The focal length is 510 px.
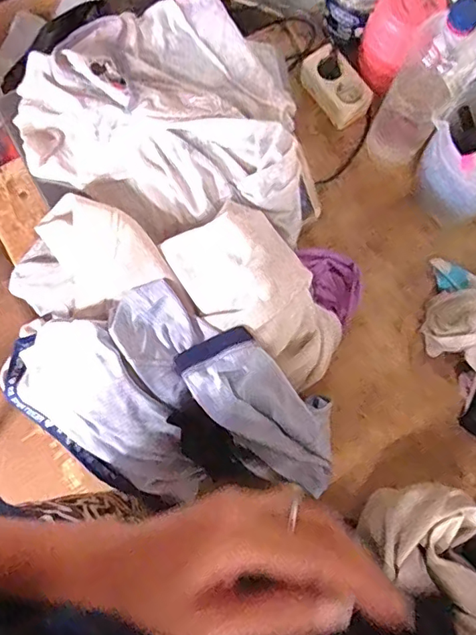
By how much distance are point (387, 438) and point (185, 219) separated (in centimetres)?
38.5

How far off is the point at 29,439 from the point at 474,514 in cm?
102.5

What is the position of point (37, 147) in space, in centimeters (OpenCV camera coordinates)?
(-24.3, -20.5, 61.9)

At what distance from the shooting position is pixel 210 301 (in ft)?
1.85

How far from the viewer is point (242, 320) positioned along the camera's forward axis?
560 mm

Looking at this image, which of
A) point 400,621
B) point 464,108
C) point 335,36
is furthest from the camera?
point 335,36

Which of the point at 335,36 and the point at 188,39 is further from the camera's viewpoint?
the point at 335,36

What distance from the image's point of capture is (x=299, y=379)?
60.7 cm

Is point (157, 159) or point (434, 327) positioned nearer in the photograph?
point (157, 159)

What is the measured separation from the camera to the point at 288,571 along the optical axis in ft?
0.71

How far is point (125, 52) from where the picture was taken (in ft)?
2.13

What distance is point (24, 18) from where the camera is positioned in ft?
3.83

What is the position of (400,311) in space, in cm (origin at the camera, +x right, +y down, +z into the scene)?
(22.4, -0.8, 70.6)

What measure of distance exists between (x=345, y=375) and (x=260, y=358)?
0.20 m

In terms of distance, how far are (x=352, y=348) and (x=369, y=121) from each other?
13.04 inches

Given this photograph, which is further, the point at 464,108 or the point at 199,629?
the point at 464,108

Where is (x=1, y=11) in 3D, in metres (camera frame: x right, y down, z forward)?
(-0.532, -0.686, 1.166)

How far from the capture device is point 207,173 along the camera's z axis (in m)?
0.60

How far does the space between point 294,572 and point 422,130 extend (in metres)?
0.63

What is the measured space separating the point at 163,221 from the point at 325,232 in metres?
0.25

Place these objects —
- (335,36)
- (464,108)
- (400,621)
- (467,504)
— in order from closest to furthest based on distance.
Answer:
(400,621) → (467,504) → (464,108) → (335,36)

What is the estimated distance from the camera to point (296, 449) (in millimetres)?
582

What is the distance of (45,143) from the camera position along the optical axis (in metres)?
0.62
